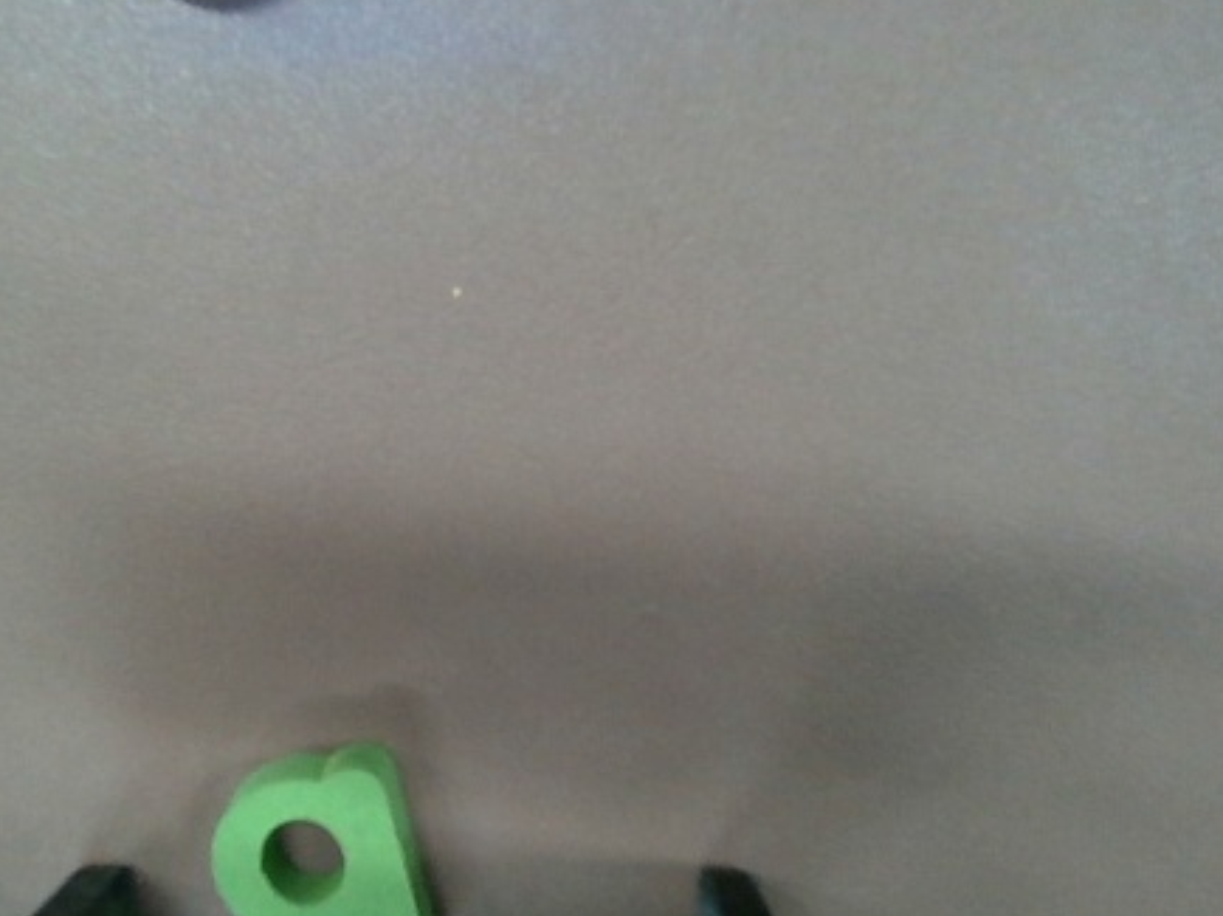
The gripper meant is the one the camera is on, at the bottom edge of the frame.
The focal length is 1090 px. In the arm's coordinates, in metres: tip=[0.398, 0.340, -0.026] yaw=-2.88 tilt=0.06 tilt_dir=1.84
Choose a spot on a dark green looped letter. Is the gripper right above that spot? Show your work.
Dark green looped letter: at (328, 866)
Spot straight below the gripper: (423, 903)
Offset right in the picture ≈ -0.010 m
Offset up in the picture ≈ 0.016 m
Picture right, in the arm's axes = (cos(yaw), sin(yaw)) = (cos(-2.88), sin(-2.88)) = (-0.966, -0.259)
Picture up, in the arm's axes = (-sin(yaw), cos(yaw)) = (0.259, -0.966)
Move = offset right * picture right + offset up * picture up = -0.010 * (-0.966, -0.259) + 0.016 * (0.259, -0.966) = (0.014, -0.013) m
Target = tip + move = (0.398, 0.340) + (0.014, -0.013) = (0.412, 0.327) m
Length of the move = sqrt(0.014^2 + (-0.013)^2) = 0.019 m
Lined up (within 0.02 m)? 0.019 < 0.02, so yes
